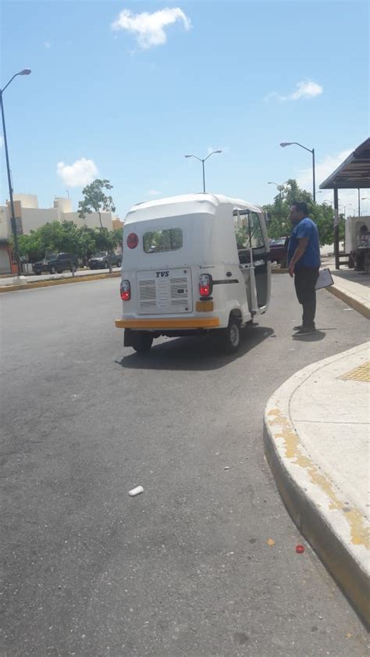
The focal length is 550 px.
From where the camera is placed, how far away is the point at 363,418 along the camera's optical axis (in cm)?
423

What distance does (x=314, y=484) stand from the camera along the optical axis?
3.12 meters

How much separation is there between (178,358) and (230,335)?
0.83 meters

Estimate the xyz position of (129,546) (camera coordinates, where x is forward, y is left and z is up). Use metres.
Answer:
(3.01, 0.31, -1.19)

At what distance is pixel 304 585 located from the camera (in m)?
2.59

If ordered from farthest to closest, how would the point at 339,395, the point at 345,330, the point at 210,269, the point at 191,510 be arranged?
1. the point at 345,330
2. the point at 210,269
3. the point at 339,395
4. the point at 191,510

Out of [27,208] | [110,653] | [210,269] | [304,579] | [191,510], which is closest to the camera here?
[110,653]

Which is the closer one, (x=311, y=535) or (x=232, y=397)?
(x=311, y=535)

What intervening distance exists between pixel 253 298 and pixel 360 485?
5730mm

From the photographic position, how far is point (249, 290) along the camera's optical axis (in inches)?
338

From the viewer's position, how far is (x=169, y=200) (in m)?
7.77

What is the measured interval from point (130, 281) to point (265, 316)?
4.21 metres

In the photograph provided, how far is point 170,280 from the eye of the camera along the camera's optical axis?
7.59 metres

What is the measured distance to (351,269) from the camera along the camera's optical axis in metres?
21.0

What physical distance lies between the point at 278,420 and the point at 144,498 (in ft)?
4.11

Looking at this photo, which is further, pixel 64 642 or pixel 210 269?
pixel 210 269

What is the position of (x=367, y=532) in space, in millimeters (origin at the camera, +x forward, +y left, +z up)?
(2594, -860, -962)

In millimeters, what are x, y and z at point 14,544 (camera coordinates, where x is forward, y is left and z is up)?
(3111, 966, -1224)

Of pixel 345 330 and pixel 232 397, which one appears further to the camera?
pixel 345 330

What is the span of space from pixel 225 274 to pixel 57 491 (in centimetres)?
454

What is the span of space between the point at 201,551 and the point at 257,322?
802 centimetres

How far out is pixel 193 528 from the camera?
124 inches

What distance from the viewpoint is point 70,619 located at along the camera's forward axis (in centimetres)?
245
